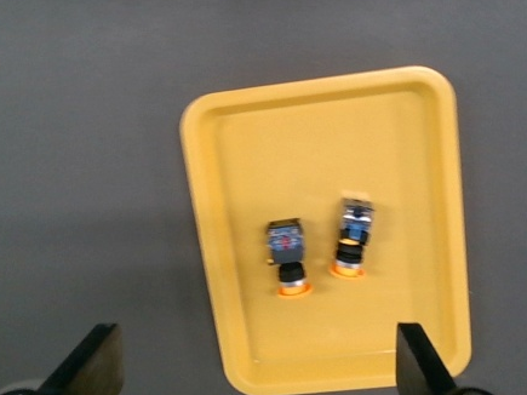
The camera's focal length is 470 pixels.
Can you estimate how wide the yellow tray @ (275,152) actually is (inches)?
11 in

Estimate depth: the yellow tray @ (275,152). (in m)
0.49 m

